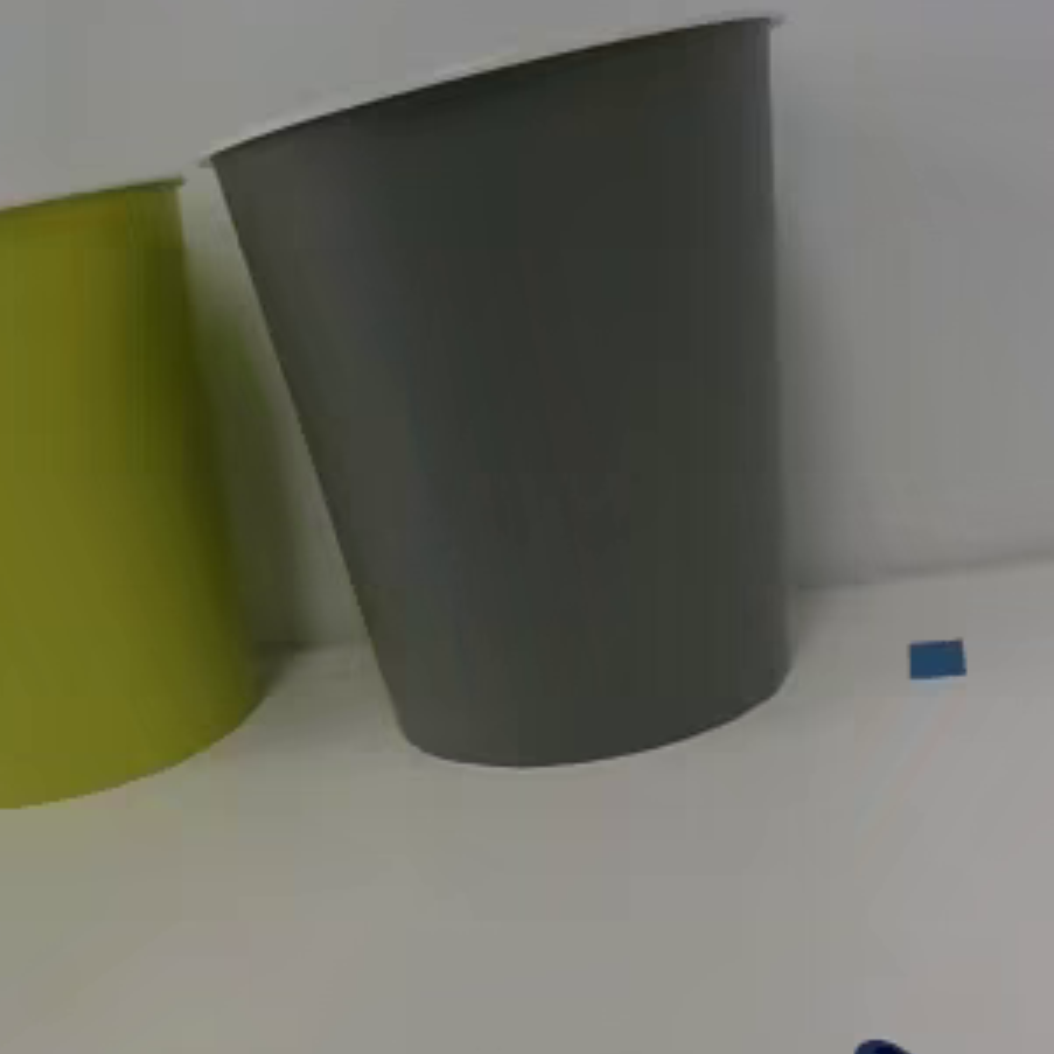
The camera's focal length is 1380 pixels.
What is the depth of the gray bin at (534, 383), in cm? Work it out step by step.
Physical span ≈ 22.6 cm
Edge pixels: (487, 74), (635, 747)
Apparent span = √((635 − 487)² + (747 − 74)²) = 689 px
Distance = focal length × physical span ÷ apparent span = 1380 × 22.6 ÷ 689 = 45.3 cm
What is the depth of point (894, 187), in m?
0.54
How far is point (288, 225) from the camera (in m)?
0.45
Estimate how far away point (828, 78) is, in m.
0.53
